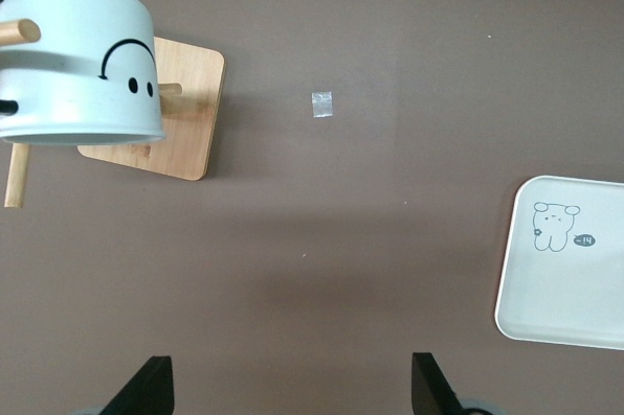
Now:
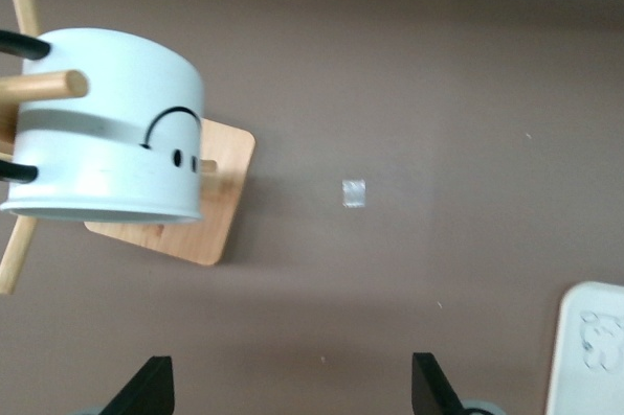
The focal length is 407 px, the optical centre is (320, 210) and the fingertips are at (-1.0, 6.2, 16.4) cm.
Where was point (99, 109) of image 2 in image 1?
[57, 47]
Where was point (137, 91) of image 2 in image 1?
[88, 28]
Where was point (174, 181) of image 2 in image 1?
[133, 105]
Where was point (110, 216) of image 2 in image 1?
[85, 139]
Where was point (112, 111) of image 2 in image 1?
[68, 48]
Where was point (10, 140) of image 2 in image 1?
out of view
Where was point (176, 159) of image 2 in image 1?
[131, 86]
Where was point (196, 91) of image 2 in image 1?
[141, 23]
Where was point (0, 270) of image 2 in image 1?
[8, 188]
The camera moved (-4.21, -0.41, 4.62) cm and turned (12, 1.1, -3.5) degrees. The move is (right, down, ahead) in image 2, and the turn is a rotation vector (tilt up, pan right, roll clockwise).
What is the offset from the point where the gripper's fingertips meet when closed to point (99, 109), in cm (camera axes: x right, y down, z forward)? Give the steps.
Same point in image 1: (57, 47)
Lens distortion: small, but the parallax is too slight for a reliable depth
Estimated depth ≈ 18.3 cm
Right of the camera = (x - centre x) · depth / focal length = (99 - 320) · 18.3 / 407 = -9.9 cm
Down from the camera = (y - centre y) · depth / focal length = (109 - 210) · 18.3 / 407 = -4.5 cm
Offset = (right, down, depth) - fingertips = (-9.9, -4.5, 18.3) - (-1.0, 6.2, 16.4) = (-8.9, -10.7, 1.9) cm
If I closed now, would that point be between the fingertips? no
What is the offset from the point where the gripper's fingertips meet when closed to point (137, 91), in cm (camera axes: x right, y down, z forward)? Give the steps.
Same point in image 1: (88, 28)
Lens distortion: small, but the parallax is too slight for a reliable depth
Estimated depth ≈ 19.2 cm
Right of the camera = (x - centre x) · depth / focal length = (137 - 320) · 19.2 / 407 = -8.6 cm
Down from the camera = (y - centre y) · depth / focal length = (91 - 210) · 19.2 / 407 = -5.6 cm
Offset = (right, down, depth) - fingertips = (-8.6, -5.6, 19.2) - (-1.0, 6.2, 16.4) = (-7.6, -11.8, 2.8) cm
If I closed now, would that point be between the fingertips? no
